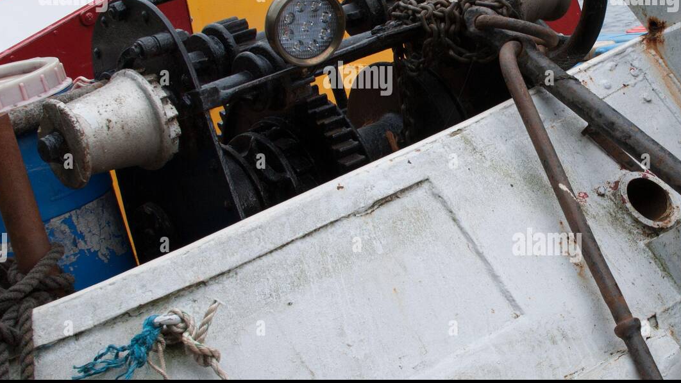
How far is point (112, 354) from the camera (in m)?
1.711
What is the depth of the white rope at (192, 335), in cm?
174.1
